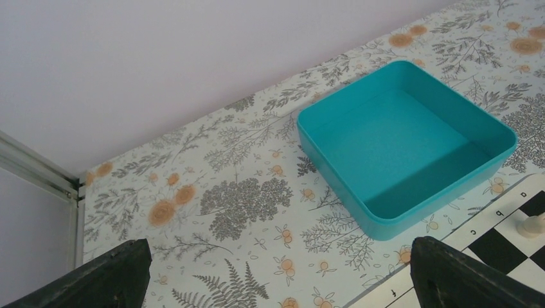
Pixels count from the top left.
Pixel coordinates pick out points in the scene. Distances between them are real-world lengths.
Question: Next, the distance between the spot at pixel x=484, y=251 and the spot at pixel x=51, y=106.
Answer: 57.7 cm

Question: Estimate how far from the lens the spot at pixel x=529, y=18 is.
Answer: 45.8 cm

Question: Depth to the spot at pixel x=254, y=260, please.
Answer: 33.2 cm

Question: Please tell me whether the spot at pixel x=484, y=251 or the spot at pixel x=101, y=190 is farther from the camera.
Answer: the spot at pixel x=101, y=190

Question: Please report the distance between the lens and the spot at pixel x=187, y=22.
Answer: 39.2 cm

